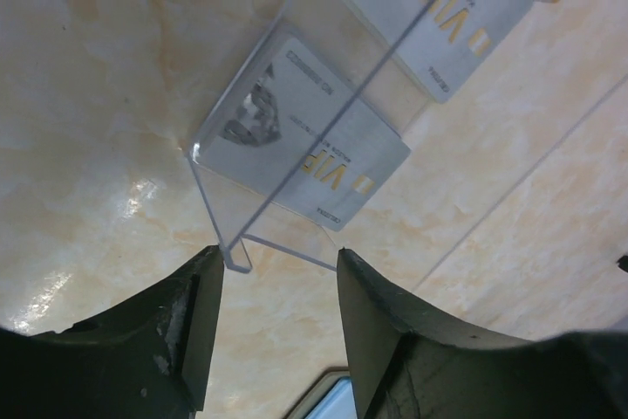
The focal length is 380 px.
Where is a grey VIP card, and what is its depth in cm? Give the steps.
Location: (285, 99)
Edges: (254, 190), (349, 85)
Size in pixels = √((349 - 254)² + (190 - 85)²) = 142 px
Actual size ≈ 5.7 cm
Depth = focal length · actual size / size in pixels = 380 · 5.7 / 142 = 15.3 cm
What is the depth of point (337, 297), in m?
0.258
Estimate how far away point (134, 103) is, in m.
0.133
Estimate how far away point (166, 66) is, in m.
0.130
